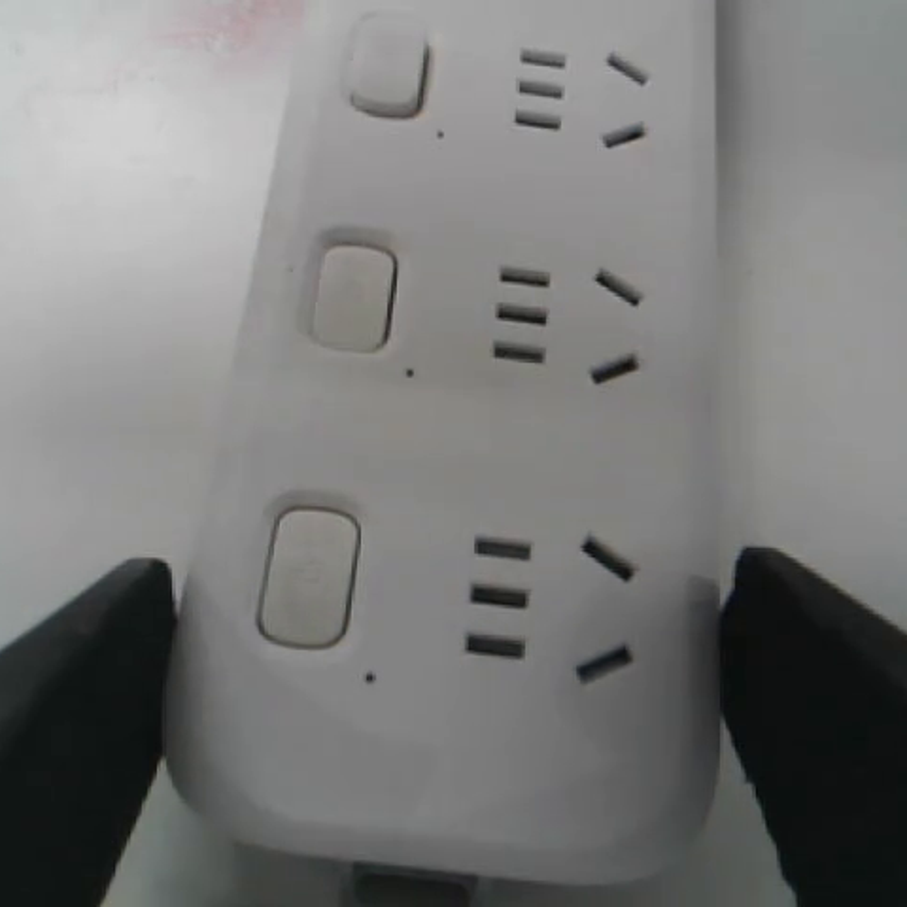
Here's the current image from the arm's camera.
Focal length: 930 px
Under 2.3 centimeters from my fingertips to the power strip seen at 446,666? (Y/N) Y
